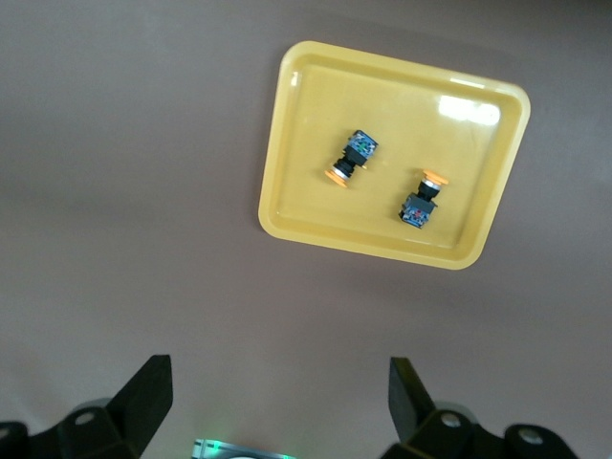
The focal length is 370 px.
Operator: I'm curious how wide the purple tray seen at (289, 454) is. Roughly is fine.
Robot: I can't tell, because I don't see any purple tray.
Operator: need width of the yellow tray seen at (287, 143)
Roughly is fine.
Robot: Approximately 333 mm.
